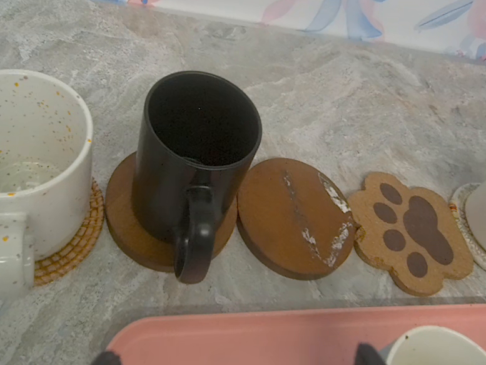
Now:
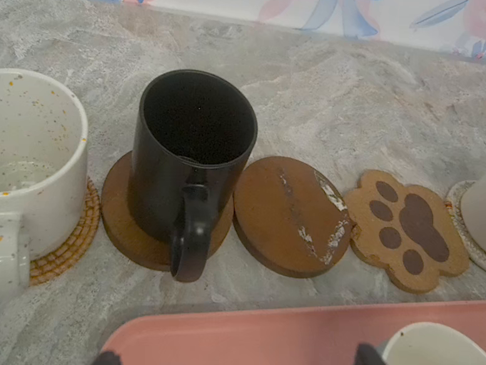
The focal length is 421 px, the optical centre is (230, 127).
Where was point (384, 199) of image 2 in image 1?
[388, 201]
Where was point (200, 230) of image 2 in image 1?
[204, 232]
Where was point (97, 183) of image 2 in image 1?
[101, 184]
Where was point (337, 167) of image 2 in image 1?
[341, 169]
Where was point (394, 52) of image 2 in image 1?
[399, 54]
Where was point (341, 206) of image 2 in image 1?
[345, 208]
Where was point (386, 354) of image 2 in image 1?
[390, 357]
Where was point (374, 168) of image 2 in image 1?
[378, 170]
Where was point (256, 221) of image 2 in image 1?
[260, 223]
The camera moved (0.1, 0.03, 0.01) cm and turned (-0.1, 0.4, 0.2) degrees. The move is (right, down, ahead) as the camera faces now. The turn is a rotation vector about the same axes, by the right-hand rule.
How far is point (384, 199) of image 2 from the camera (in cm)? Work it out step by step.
In image 1: (388, 201)
Lens distortion: small
Corrected for the turn = (388, 201) rotated by (0.1, -0.4, -0.2) degrees = (385, 200)
Shift in x = 385 - 384 = 1 px, too small to triangulate
Depth by eye ≈ 41.2 cm
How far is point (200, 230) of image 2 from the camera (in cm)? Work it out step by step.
In image 1: (204, 232)
Lens distortion: small, but non-square pixels can throw off triangulation
Depth by eye ≈ 24.9 cm
